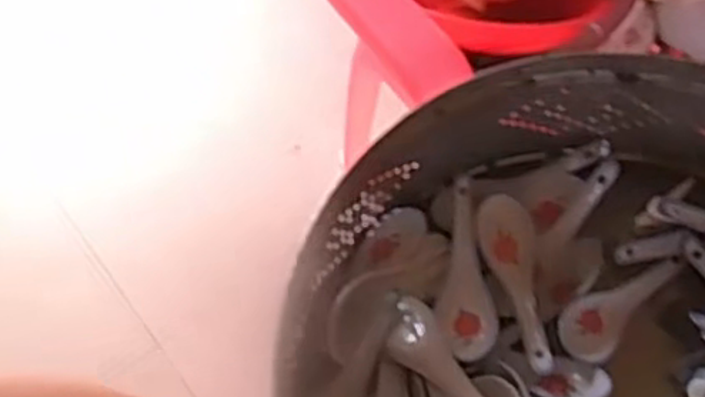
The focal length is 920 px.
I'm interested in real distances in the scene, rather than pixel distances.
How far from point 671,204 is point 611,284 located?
66mm

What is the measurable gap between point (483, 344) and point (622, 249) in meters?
0.120

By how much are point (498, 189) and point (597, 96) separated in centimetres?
9.0

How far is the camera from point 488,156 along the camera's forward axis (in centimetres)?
63.3

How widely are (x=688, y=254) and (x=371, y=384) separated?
22.2 centimetres

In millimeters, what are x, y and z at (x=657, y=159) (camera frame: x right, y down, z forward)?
(210, -27, 632)

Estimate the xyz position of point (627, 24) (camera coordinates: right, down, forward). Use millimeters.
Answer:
(227, -144, 759)

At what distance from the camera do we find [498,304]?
58.1cm

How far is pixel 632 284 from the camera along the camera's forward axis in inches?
23.36

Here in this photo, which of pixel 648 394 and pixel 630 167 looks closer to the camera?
pixel 648 394

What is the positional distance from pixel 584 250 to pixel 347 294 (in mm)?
155

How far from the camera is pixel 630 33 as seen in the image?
75.3 cm

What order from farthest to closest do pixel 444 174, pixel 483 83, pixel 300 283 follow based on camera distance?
pixel 444 174 → pixel 483 83 → pixel 300 283

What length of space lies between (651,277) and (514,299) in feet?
0.307

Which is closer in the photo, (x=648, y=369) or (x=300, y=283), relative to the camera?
(x=300, y=283)

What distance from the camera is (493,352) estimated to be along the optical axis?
55.1 centimetres

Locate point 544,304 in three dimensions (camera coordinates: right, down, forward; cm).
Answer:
(12.4, 6.9, 59.5)

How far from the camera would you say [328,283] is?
1.808 feet

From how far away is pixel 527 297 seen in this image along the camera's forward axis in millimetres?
574

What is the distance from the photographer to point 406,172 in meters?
0.580

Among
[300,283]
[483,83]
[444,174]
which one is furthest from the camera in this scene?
[444,174]

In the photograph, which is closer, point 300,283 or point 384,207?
point 300,283

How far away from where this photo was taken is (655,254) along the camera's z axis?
23.58 inches
